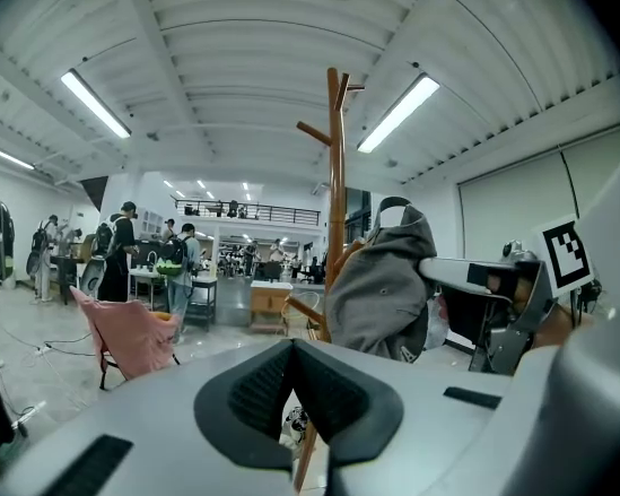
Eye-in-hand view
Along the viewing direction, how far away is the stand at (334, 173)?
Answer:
37.3 cm.
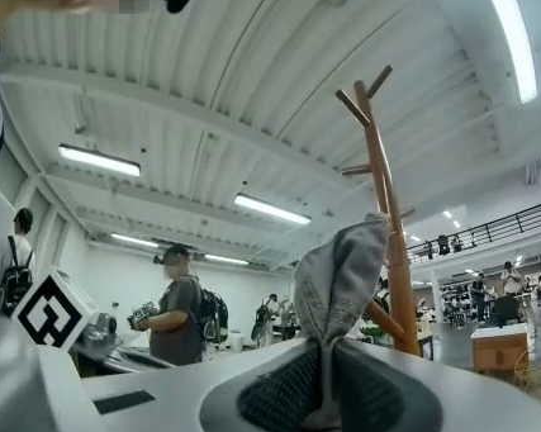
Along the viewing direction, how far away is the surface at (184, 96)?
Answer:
193.2 cm.
